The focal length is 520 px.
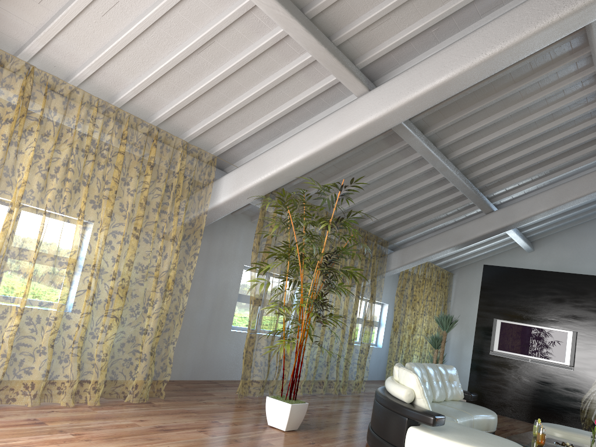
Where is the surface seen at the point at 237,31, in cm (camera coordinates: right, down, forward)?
(-50, -157, 423)

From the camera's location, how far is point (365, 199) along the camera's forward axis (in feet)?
24.4

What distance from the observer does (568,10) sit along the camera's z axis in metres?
3.95

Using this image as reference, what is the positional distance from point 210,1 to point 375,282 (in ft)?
41.2

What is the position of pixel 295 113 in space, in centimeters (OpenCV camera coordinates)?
(-2, -115, 539)

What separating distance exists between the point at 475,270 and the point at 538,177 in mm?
3806

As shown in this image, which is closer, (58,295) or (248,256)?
(248,256)

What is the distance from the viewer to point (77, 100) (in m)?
10.3

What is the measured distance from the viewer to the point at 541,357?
8.77m

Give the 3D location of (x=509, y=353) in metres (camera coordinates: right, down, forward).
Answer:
(3.72, 2.28, 9.07)

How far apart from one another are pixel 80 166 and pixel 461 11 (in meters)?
8.00

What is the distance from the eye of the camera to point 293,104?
16.8ft

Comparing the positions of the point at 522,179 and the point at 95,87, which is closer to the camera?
the point at 95,87

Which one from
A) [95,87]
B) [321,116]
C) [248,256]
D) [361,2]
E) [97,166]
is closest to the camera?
[361,2]

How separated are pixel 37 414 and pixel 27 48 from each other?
2.76 metres

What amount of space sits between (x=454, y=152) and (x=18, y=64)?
8.60 m

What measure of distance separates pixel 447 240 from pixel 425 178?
5.51 ft

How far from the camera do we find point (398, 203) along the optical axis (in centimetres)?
795

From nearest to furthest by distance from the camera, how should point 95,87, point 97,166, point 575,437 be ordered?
point 95,87
point 575,437
point 97,166

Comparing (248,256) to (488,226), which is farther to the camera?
(488,226)

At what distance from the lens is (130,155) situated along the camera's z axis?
981cm

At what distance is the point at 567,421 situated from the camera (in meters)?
8.38

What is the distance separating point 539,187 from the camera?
8458mm
